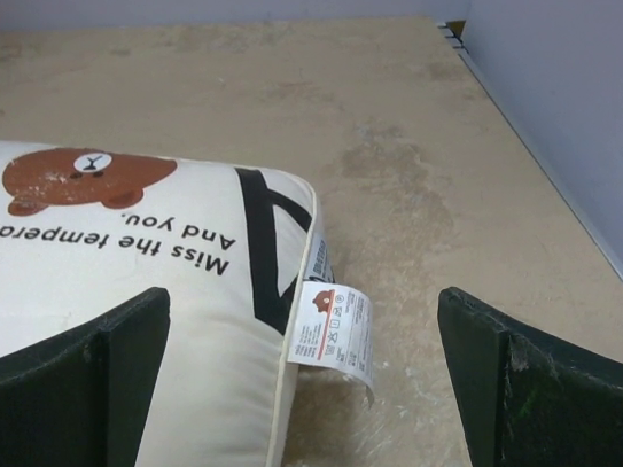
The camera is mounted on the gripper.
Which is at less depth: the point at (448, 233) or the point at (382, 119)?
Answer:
Comparing the point at (448, 233) with the point at (382, 119), the nearer to the camera is the point at (448, 233).
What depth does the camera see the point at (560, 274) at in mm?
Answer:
The point at (560, 274) has a depth from the camera of 337 millimeters.
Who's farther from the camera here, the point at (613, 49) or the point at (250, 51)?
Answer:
Comparing the point at (613, 49) with the point at (250, 51), the object at greater depth is the point at (250, 51).
